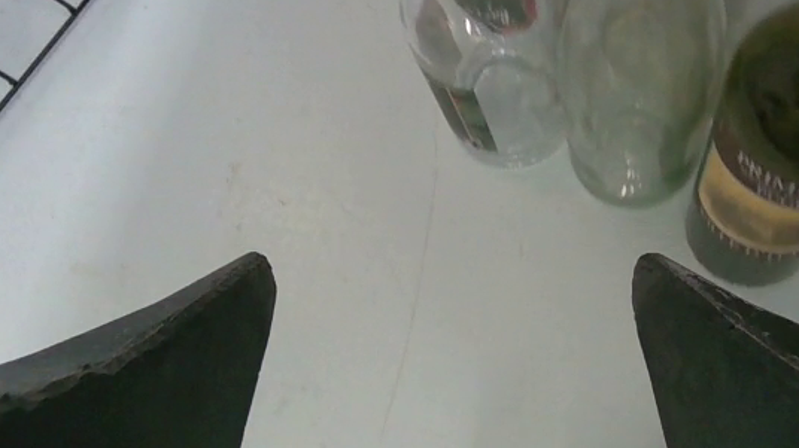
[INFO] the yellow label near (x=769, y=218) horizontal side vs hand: right
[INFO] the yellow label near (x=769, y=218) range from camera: 11.0 inches
